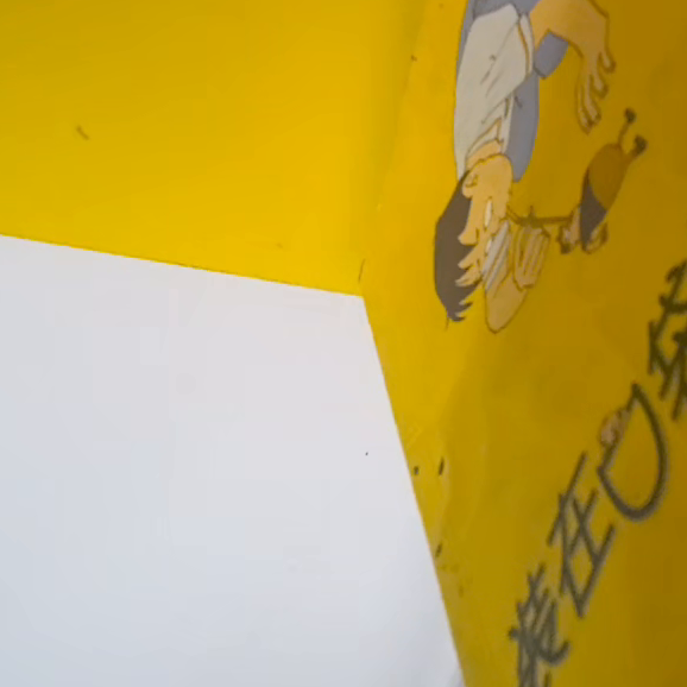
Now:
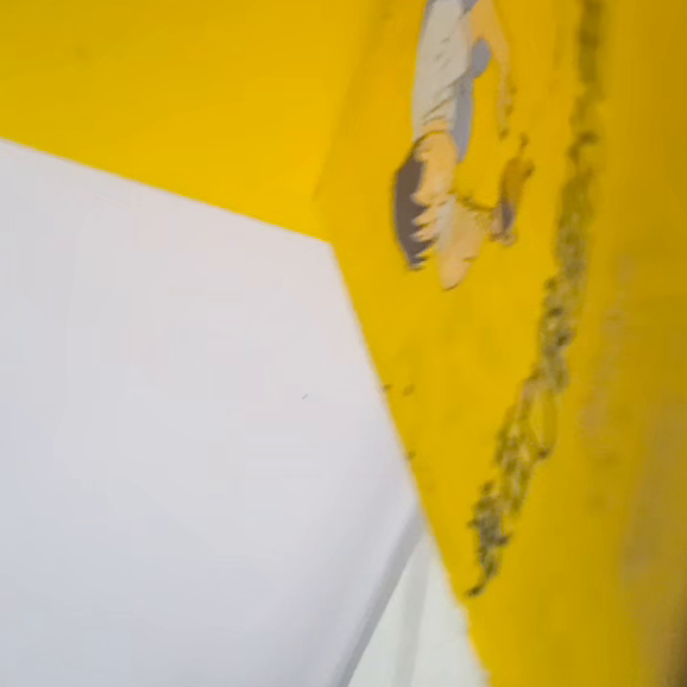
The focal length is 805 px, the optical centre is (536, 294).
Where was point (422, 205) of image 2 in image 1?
[468, 244]
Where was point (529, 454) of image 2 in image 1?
[608, 517]
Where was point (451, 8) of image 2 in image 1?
[499, 20]
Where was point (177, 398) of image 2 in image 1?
[251, 468]
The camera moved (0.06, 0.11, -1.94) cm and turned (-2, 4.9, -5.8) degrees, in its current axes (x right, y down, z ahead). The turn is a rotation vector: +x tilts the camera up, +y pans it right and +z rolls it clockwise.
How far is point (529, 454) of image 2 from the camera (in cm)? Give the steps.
In image 1: (608, 517)
Lens distortion: small, but non-square pixels can throw off triangulation
Estimated depth ≈ 14.2 cm
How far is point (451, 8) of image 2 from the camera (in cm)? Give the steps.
In image 1: (499, 20)
Lens distortion: small, but non-square pixels can throw off triangulation
Estimated depth ≈ 20.2 cm
